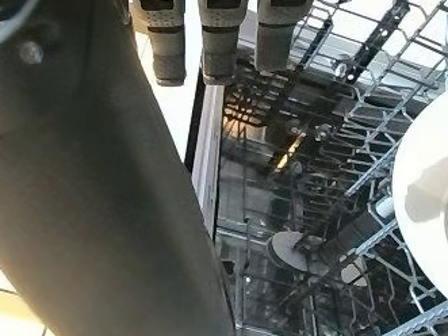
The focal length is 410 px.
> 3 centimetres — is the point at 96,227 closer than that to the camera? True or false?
False
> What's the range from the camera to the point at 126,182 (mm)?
60 millimetres
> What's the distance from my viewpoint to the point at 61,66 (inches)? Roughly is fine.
2 inches
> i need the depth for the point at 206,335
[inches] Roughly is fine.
3 inches
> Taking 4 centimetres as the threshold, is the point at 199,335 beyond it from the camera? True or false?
True
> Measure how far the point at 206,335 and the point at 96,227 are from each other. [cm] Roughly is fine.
3 centimetres
